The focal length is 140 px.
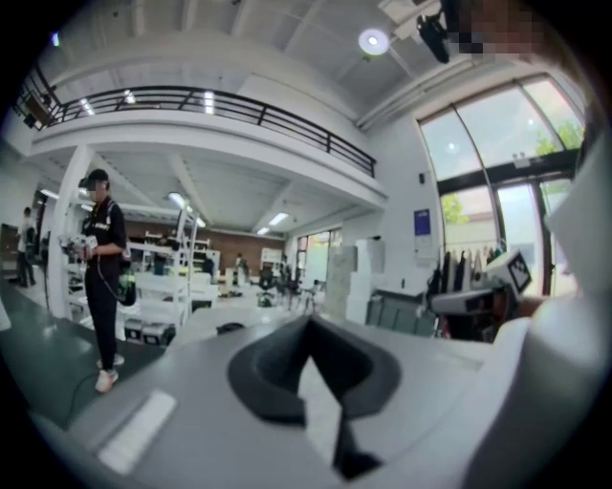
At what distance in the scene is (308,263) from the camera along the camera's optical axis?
526.0cm

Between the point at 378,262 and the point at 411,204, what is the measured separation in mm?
1245

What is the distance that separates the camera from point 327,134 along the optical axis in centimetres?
233.4

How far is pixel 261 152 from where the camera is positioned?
1.576 metres

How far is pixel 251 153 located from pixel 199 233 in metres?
4.906

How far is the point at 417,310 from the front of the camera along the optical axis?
1.466m

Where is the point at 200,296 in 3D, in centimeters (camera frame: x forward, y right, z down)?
(188.5, -164.1, 81.3)

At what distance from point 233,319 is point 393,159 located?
375.4cm

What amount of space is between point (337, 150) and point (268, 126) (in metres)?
1.300

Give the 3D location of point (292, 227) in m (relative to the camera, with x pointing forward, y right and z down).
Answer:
(5.244, -0.494, -0.623)

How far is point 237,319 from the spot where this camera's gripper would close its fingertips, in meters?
0.968

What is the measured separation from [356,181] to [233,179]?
225.8 cm

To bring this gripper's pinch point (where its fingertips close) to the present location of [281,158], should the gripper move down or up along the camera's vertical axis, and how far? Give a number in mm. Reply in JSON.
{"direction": "up", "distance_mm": 1182}

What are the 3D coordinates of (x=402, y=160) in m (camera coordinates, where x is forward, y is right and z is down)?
(2.386, 1.982, -1.727)

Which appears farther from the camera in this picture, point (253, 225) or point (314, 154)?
point (253, 225)

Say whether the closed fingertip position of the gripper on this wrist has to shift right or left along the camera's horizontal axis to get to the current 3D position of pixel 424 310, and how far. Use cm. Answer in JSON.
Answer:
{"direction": "right", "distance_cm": 152.5}

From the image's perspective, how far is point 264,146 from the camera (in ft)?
5.221

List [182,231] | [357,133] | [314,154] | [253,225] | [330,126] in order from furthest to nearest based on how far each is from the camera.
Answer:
[253,225] > [357,133] > [330,126] > [314,154] > [182,231]

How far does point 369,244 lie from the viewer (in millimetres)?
2627

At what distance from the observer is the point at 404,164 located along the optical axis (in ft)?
7.675

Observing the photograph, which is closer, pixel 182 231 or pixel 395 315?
pixel 182 231

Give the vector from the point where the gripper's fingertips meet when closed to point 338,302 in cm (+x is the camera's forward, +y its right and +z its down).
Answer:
(296.6, 74.6, 125.2)

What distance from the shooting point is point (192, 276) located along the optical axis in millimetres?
1992

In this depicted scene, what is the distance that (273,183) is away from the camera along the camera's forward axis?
103.56 inches

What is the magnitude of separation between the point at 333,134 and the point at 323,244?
130.91 inches

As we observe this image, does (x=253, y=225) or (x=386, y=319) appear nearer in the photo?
(x=386, y=319)

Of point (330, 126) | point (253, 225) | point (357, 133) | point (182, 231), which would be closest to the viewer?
point (182, 231)
